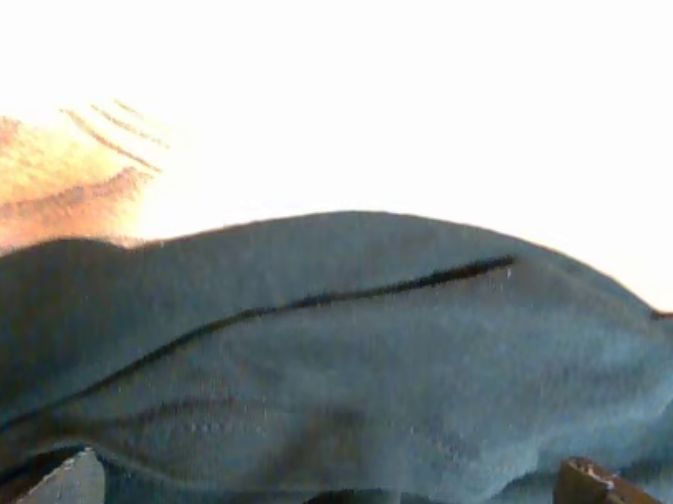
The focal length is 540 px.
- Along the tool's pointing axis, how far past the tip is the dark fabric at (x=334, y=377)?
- Estimated 4.0 centimeters.
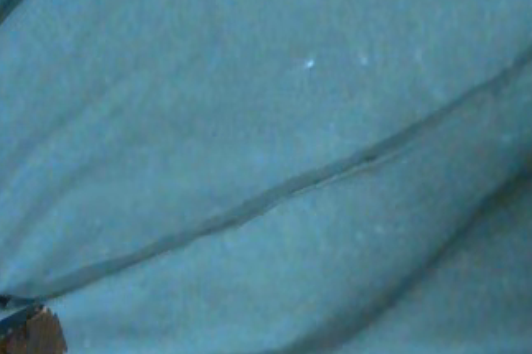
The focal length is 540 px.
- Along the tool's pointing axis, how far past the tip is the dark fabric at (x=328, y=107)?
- Estimated 14.7 centimeters.
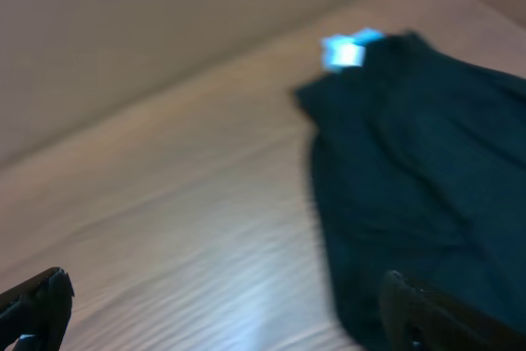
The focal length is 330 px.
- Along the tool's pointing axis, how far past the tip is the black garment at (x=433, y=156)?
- Estimated 25.4 centimeters.
